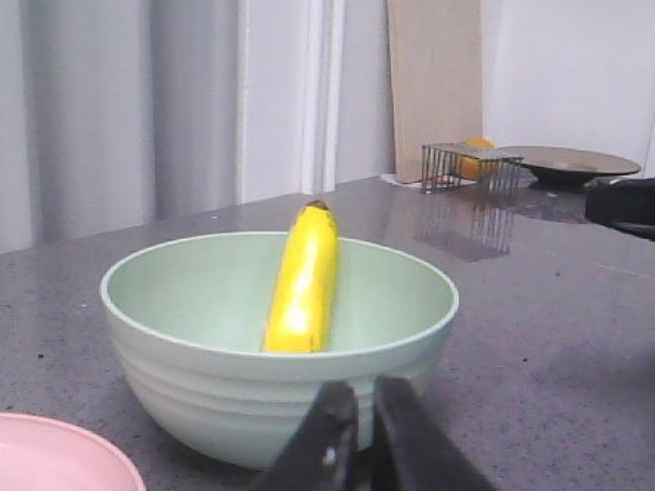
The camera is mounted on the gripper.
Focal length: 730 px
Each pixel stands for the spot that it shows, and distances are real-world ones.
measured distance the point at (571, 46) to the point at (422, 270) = 1034mm
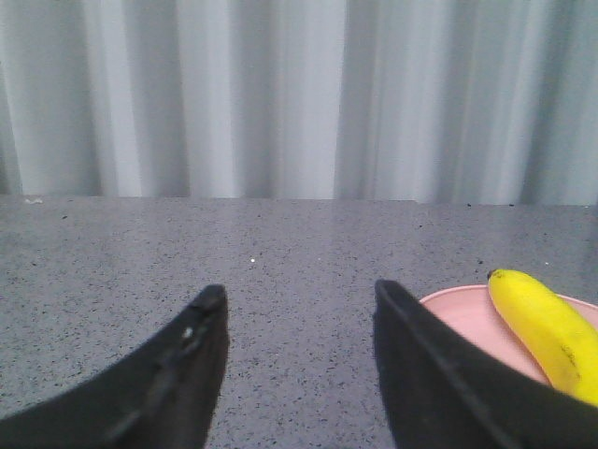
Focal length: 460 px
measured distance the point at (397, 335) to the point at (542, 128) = 668mm
